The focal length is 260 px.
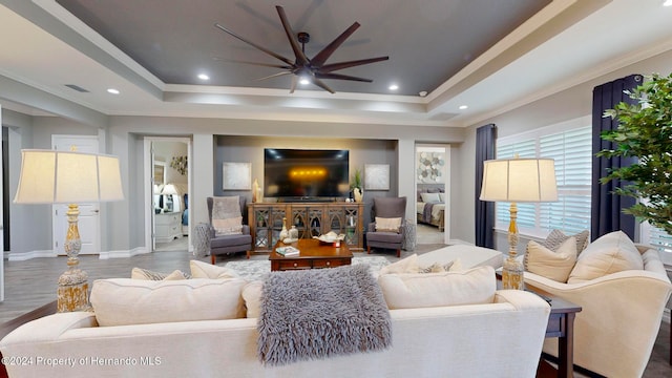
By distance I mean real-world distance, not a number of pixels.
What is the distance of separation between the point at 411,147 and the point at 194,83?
3930 mm

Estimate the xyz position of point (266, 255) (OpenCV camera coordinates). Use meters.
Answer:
(-1.23, 1.18, 4.63)

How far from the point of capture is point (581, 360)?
5.47 feet

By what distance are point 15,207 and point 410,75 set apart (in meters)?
6.59

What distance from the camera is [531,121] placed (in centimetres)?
386

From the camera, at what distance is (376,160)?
5562 millimetres

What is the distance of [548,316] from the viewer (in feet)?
3.98

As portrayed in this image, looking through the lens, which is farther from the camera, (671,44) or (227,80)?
(227,80)

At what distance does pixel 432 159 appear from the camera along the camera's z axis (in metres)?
9.23

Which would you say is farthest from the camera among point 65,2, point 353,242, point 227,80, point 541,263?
point 353,242

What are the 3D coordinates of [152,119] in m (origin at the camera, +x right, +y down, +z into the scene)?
(-3.20, -1.22, 4.58)

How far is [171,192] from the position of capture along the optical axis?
634 cm

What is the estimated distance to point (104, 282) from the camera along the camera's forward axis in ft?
3.55

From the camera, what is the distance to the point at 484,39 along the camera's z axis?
280 centimetres

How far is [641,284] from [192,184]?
5521mm

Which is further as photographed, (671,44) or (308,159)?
(308,159)

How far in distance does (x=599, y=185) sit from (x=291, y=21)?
11.9 feet

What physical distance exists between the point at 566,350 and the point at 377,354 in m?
1.09

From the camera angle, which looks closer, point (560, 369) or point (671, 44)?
point (560, 369)

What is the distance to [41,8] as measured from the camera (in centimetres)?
216

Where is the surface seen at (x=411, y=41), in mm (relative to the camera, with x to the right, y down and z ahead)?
(817, -1606, 2857)

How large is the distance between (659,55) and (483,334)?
129 inches

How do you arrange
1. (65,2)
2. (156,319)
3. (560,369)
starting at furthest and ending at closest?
(65,2)
(560,369)
(156,319)
